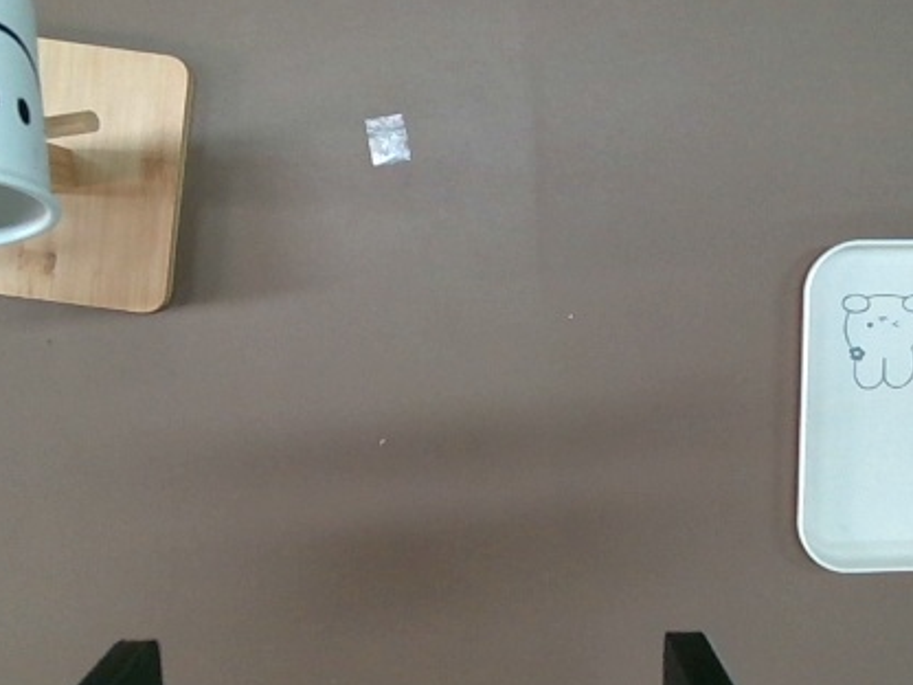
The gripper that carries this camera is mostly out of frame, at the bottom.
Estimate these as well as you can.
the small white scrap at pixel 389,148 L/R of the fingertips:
left
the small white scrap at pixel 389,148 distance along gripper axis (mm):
392
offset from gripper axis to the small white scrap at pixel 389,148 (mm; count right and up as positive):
(-43, 147)
